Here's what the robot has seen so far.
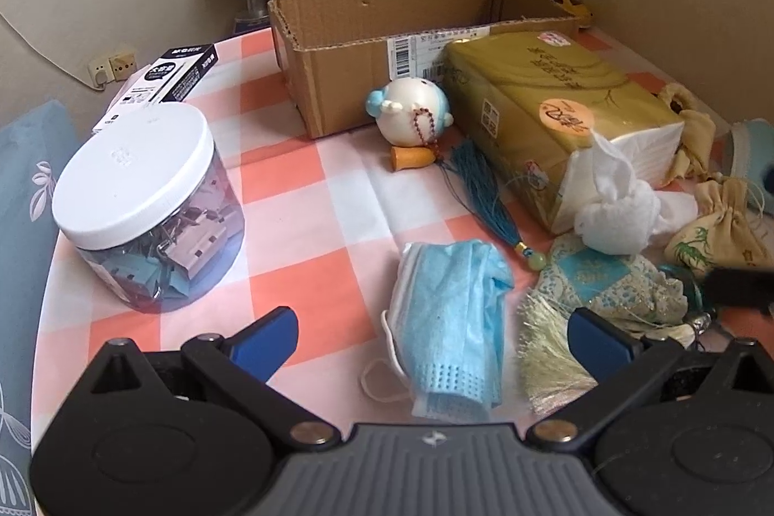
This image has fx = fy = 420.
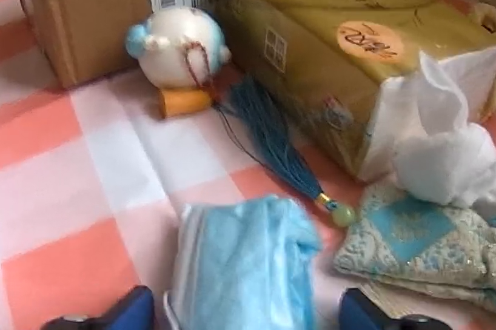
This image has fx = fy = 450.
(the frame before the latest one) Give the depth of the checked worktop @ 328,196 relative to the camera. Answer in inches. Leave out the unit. 10
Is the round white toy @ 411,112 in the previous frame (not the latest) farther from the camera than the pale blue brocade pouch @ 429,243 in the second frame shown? yes
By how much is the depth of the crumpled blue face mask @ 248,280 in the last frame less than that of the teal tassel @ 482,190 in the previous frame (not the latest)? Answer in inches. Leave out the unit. 4
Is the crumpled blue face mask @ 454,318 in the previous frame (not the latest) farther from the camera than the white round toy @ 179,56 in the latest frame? no
